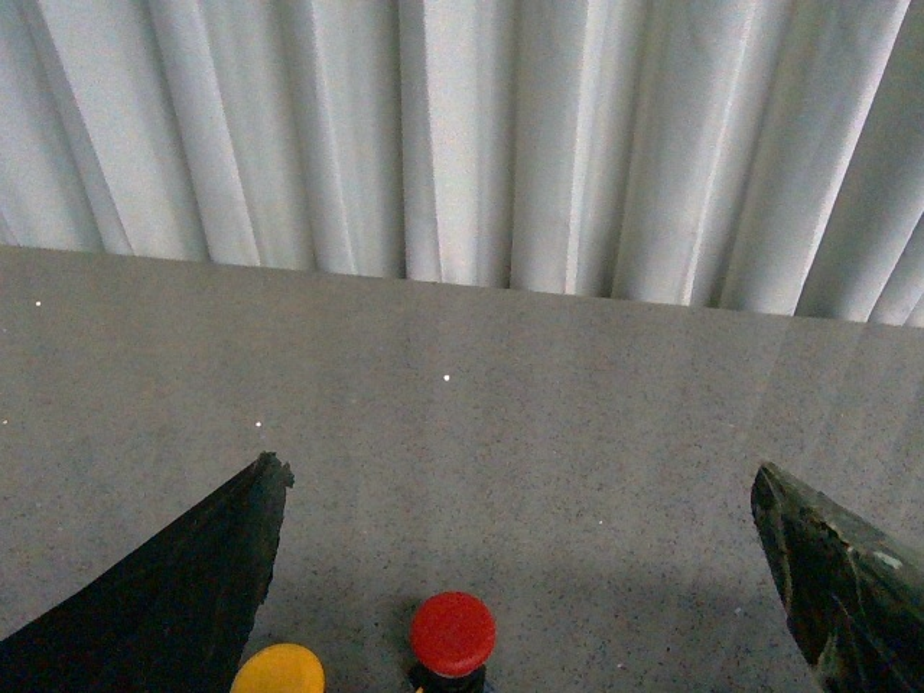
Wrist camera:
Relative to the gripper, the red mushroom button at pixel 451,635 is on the left.
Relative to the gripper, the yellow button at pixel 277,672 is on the left.
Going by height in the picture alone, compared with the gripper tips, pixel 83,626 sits lower.
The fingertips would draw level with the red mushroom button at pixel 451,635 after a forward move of 78 mm.
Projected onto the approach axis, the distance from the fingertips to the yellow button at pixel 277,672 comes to 63 mm.
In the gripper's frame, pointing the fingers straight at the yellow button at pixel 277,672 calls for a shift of 85 mm to the left and 164 mm down.
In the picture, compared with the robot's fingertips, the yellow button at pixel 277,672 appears lower.
